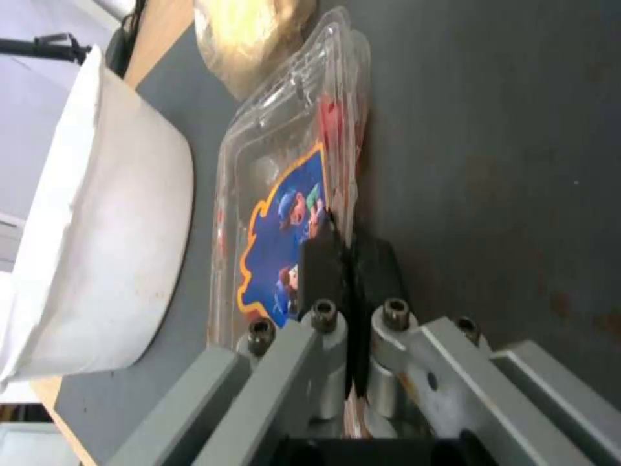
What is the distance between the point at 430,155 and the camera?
5.84 inches

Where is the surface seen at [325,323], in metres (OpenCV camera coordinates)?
(0.004, 0.020, 0.091)

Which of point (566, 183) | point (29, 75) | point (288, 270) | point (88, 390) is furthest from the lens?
point (29, 75)

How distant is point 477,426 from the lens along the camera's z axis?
0.064 metres

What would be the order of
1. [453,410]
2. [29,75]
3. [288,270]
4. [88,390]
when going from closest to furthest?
1. [453,410]
2. [288,270]
3. [88,390]
4. [29,75]

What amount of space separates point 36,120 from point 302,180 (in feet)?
3.828

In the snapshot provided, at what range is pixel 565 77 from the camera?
0.117 meters

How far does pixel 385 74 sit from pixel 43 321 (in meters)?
0.236

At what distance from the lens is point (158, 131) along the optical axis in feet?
0.908

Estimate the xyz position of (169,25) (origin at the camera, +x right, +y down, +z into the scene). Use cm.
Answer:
(-22.2, -24.4, 49.6)

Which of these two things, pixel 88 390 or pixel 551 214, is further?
pixel 88 390

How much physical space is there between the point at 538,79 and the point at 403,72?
6.3 centimetres

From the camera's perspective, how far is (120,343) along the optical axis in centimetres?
25.3

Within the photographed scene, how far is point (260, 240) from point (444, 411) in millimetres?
116

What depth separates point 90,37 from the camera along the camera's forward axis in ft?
2.686

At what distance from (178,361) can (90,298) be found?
0.248 ft

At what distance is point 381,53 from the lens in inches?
7.11

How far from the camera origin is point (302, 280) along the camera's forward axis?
4.24 inches

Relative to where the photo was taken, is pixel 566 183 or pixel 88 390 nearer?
pixel 566 183

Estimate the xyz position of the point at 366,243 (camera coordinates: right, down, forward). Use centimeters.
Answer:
(2.2, 0.3, 12.3)

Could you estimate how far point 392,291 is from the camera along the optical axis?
0.335 ft

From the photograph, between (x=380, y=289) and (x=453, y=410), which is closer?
(x=453, y=410)

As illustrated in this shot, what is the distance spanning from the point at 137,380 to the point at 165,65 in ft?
1.063
